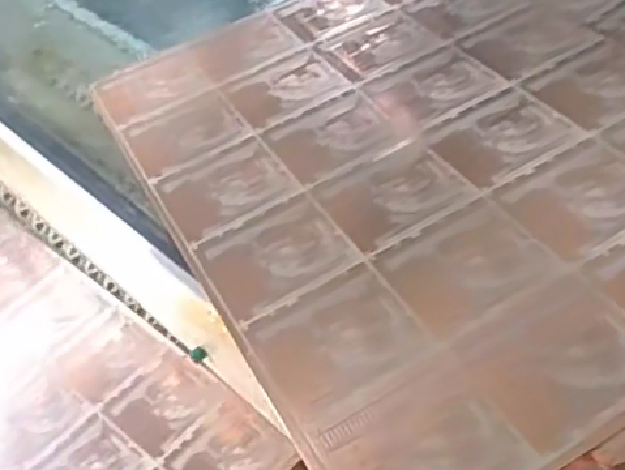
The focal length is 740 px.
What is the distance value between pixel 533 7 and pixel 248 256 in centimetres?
31.3

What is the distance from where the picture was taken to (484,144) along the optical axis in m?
0.489

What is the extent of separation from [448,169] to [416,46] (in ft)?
0.515

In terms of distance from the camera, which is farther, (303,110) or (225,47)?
(225,47)

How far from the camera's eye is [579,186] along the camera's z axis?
17.35 inches

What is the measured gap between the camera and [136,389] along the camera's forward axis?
663 millimetres

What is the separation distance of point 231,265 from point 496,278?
0.162 m

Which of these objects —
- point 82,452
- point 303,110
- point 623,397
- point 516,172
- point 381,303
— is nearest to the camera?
point 623,397

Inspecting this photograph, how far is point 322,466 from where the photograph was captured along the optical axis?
1.137 ft

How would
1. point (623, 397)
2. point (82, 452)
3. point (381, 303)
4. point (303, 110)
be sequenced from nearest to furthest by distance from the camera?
point (623, 397) → point (381, 303) → point (303, 110) → point (82, 452)

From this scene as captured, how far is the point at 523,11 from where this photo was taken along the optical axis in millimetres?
593

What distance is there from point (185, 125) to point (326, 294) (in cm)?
22.2

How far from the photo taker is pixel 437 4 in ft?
2.088

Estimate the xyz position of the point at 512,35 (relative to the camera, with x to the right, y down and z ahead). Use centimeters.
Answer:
(15.2, -14.9, 57.2)

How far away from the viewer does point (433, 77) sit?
1.829 feet

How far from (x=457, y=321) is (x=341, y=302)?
69 mm

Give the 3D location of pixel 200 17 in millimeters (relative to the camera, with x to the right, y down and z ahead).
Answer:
(-107, -210, 777)

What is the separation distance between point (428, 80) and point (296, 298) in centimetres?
21.8

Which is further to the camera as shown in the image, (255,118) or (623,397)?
(255,118)

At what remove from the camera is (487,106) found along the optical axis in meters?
0.520

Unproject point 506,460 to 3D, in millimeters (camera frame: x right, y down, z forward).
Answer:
(88, 102, 320)

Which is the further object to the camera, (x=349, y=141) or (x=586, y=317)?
(x=349, y=141)

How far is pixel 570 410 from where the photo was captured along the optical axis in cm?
32.7
